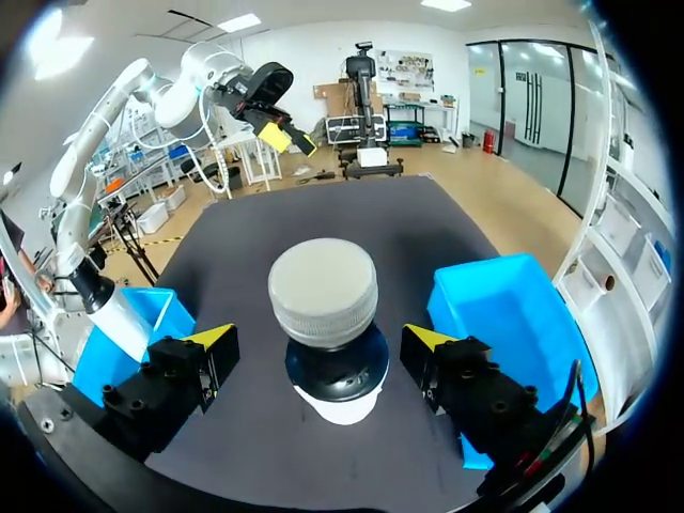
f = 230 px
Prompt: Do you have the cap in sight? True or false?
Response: True.

